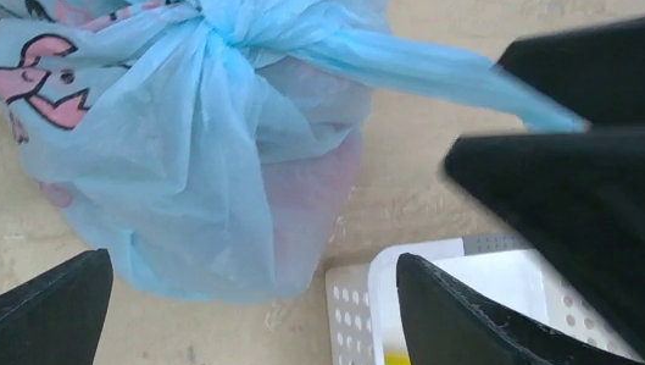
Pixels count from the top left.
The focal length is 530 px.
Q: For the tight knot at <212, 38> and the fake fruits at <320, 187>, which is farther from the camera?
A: The fake fruits, I'd say.
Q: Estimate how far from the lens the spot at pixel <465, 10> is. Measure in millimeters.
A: Roughly 444 mm from the viewpoint.
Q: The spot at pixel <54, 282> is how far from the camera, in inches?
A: I'd estimate 4.3 in.
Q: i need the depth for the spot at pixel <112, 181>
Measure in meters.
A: Depth: 0.218 m.
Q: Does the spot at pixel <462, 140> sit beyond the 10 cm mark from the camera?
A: Yep
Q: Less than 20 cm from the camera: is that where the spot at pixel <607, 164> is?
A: Yep
